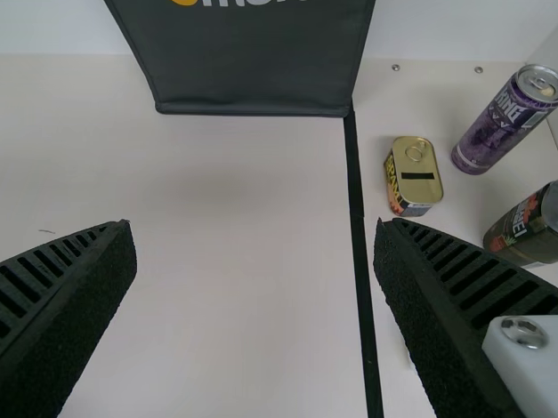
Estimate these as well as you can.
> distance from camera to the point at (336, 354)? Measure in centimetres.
40.1 centimetres
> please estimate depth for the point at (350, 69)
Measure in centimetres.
46.0 centimetres
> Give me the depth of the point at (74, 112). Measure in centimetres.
53.6 centimetres
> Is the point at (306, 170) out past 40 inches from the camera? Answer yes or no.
no
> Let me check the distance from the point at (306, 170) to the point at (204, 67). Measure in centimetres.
19.5 centimetres
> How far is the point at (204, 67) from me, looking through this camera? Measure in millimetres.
457 millimetres
